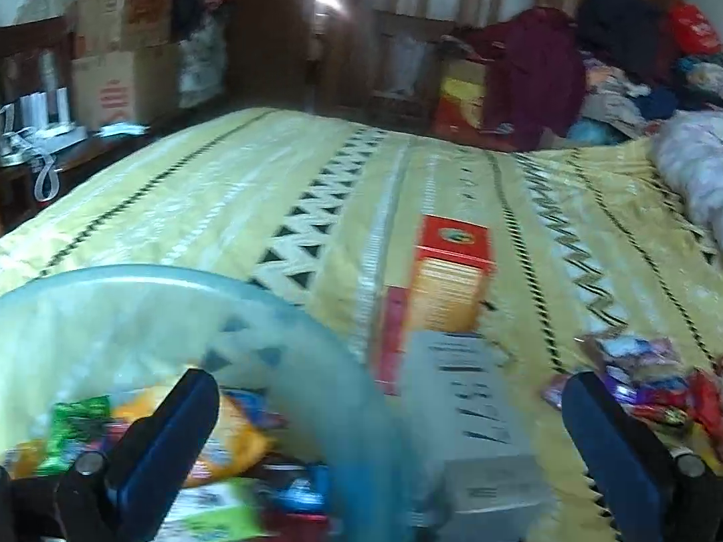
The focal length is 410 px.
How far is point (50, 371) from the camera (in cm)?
28.2
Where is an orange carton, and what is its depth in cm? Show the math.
Position in the image: (455, 266)
Opposite edges: (412, 272), (486, 284)
Span in pixels = √((486 − 412)² + (284 − 272)²) = 75 px
True span ≈ 7.1 cm
Depth = focal length × true span ÷ span in pixels = 410 × 7.1 ÷ 75 = 38.8 cm
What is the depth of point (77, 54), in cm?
113.8
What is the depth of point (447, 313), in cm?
40.2
